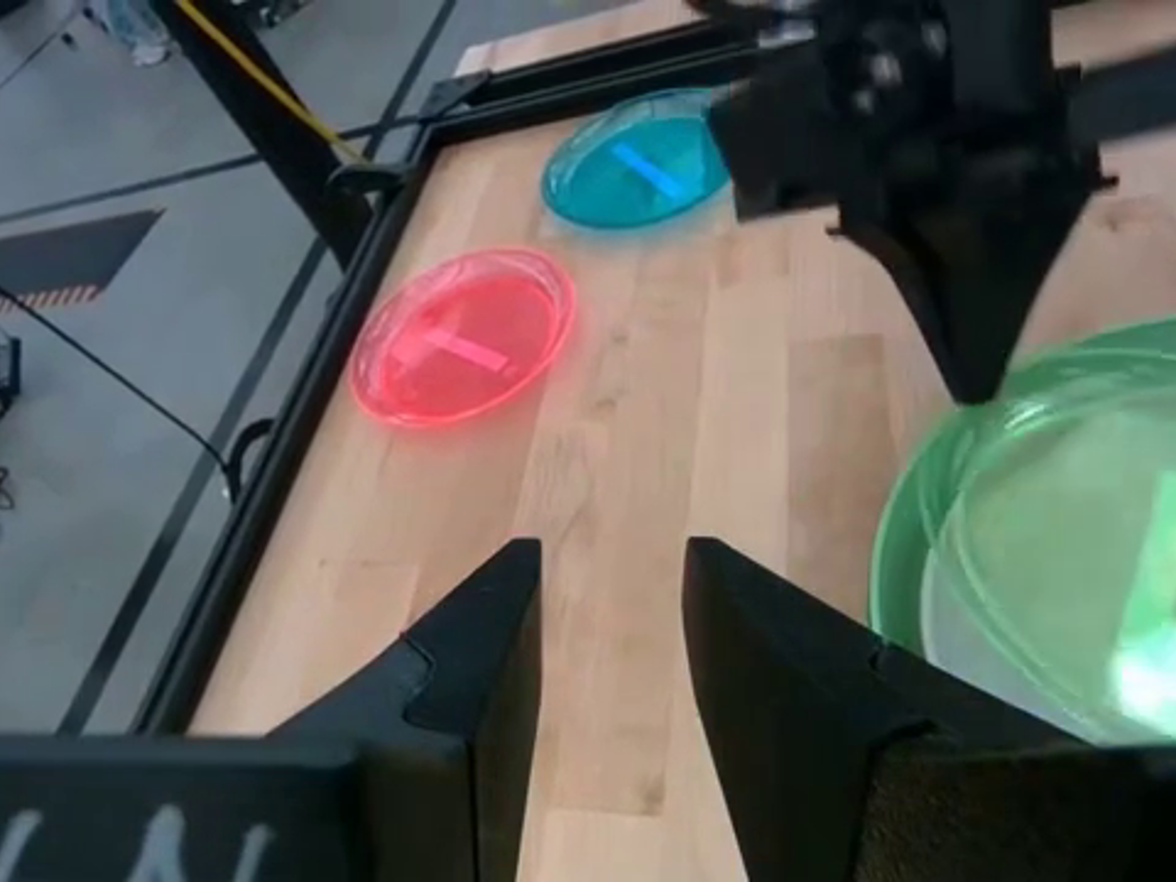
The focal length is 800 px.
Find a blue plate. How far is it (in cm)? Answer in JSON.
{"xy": [638, 167], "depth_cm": 60.8}
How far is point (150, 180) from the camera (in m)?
3.754
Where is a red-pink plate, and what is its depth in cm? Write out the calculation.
Position in the image: (464, 339)
Edge pixels: (351, 389), (572, 288)
Apparent span = sqrt((572 - 351)**2 + (389 - 288)**2) = 243 px
Actual span ~ 16.8 cm
Depth = focal length * actual span / apparent span = 800 * 16.8 / 243 = 55.3 cm
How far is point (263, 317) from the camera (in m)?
2.639
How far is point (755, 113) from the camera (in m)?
0.247
